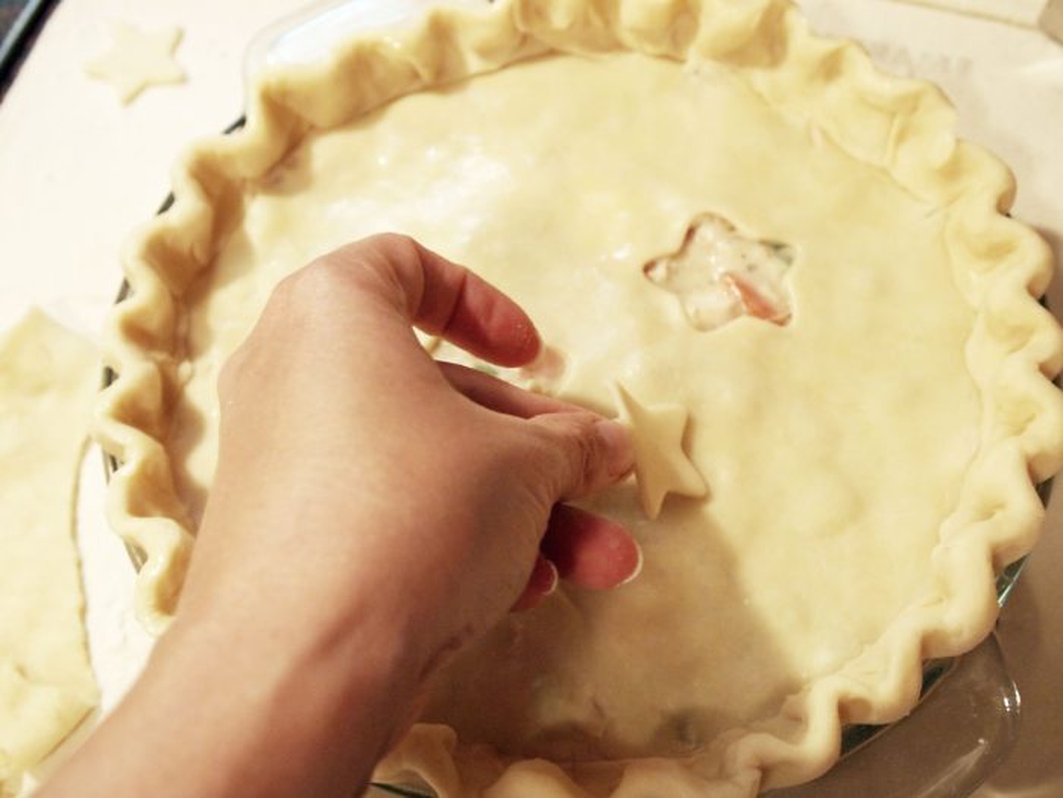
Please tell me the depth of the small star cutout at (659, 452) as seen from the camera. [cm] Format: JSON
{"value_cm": 36.6}
